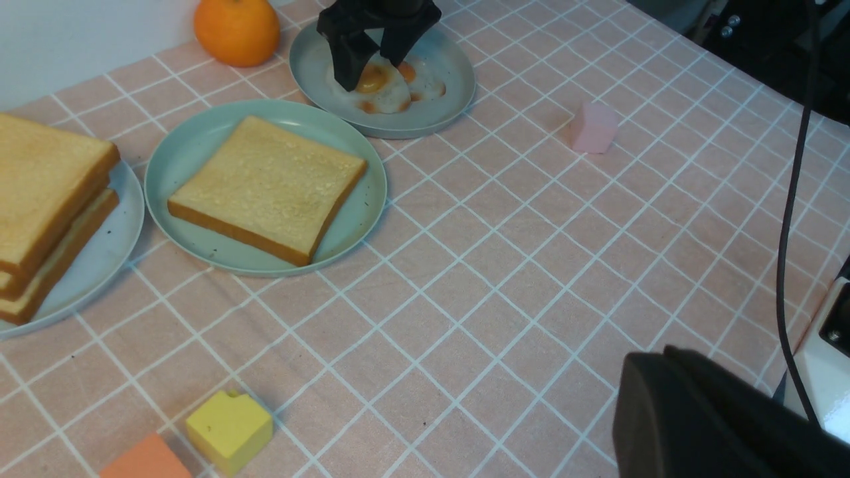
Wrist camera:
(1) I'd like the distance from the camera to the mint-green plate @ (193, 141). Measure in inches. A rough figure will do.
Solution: 20 in.
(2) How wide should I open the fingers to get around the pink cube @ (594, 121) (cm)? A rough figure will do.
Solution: 5 cm.
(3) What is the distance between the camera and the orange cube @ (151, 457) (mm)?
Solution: 334 mm.
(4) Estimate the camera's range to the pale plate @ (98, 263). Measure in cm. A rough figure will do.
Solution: 44 cm.
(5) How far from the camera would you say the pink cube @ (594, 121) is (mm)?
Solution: 583 mm.
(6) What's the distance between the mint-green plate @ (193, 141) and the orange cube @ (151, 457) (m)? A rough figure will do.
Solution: 0.28 m.
